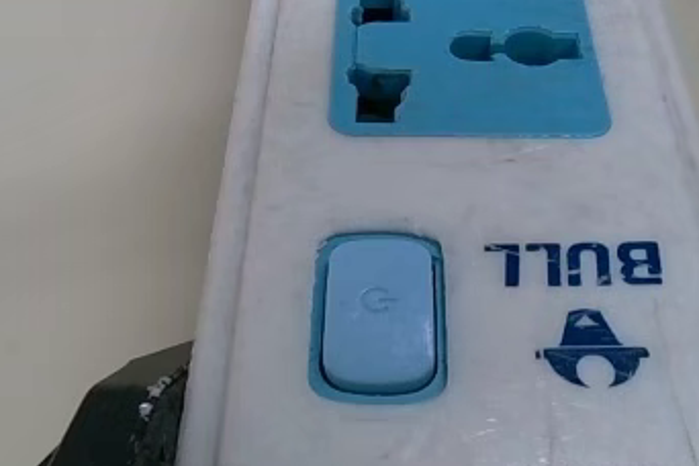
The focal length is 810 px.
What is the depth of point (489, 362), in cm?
7.5
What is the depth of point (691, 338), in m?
0.076
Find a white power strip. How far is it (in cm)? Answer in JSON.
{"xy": [481, 199], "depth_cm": 8.6}
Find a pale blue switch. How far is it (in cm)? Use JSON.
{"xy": [379, 313], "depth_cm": 7.8}
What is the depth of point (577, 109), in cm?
9.5
